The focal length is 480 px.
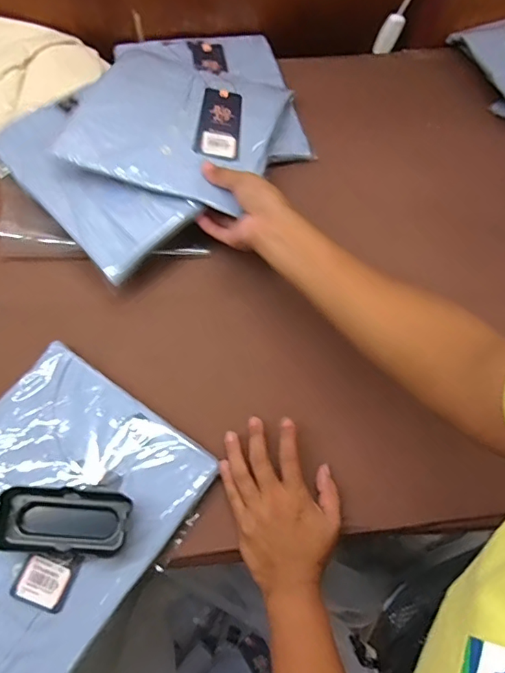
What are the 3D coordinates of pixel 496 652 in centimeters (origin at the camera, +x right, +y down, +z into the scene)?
(11.5, 15.0, 22.8)

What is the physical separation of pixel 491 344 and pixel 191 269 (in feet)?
1.03

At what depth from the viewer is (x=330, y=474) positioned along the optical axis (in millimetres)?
462

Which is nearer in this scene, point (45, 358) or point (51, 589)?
point (51, 589)

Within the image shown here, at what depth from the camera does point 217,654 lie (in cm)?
90.9

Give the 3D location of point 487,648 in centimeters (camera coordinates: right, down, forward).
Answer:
(11.3, 15.0, 23.2)

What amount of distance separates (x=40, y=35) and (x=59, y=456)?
1.773ft

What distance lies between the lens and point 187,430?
0.47 meters

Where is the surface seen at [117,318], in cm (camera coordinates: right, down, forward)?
(-14.5, -1.9, 51.7)

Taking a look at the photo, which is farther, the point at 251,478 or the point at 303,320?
the point at 303,320

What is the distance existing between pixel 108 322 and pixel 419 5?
0.59 metres

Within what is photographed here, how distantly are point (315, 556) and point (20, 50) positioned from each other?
0.68m

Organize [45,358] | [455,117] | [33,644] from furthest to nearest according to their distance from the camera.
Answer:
[455,117] → [45,358] → [33,644]

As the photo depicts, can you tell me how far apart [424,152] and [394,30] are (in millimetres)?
189

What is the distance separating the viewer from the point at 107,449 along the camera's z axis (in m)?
0.45

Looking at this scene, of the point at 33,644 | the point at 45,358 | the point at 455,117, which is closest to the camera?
the point at 33,644

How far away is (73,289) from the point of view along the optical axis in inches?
20.79

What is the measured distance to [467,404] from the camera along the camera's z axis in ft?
1.21

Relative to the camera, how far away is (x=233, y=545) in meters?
0.45

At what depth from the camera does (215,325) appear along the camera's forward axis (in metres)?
0.51

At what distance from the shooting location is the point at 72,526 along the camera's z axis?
1.357 feet

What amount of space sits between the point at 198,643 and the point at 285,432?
725 mm

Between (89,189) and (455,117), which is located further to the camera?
(455,117)
